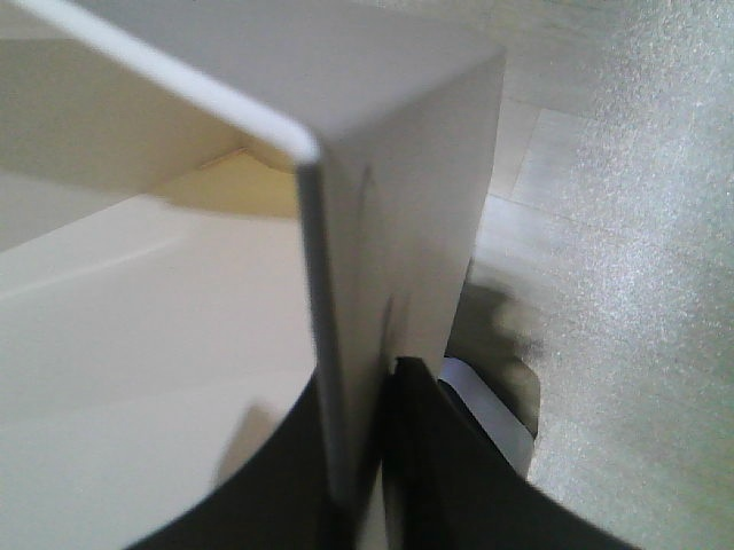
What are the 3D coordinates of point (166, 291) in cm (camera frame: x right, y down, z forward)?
(-12.2, 2.1, 34.6)

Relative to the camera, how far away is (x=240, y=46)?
0.324 ft

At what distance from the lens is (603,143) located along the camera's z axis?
0.661 meters

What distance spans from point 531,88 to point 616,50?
9.9 cm

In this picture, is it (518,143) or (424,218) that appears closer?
(424,218)

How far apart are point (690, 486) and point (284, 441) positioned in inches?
31.80

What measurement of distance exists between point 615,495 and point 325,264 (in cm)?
82.1

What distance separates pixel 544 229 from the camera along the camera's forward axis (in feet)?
2.334

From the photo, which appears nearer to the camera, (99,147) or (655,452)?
(99,147)

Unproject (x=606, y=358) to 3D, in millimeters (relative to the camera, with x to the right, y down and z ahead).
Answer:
(310, 131, 744)

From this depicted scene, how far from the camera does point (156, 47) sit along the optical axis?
8.3cm

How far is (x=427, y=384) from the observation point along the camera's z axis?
9.9 centimetres

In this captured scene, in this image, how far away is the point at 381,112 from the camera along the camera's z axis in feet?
0.289

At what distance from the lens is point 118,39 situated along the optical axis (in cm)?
8.2

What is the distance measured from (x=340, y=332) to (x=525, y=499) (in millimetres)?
33

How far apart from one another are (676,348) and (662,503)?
0.205m

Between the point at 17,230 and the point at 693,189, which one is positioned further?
the point at 693,189

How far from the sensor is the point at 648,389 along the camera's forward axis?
739 mm

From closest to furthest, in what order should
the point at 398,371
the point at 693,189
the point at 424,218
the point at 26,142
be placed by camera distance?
the point at 398,371 < the point at 424,218 < the point at 26,142 < the point at 693,189

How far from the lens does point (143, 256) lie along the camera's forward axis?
1.244 feet

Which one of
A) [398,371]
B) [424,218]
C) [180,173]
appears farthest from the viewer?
[180,173]

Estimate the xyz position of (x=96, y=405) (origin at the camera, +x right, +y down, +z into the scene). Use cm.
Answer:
(-12.5, 6.9, 26.5)

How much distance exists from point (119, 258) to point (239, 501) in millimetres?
341
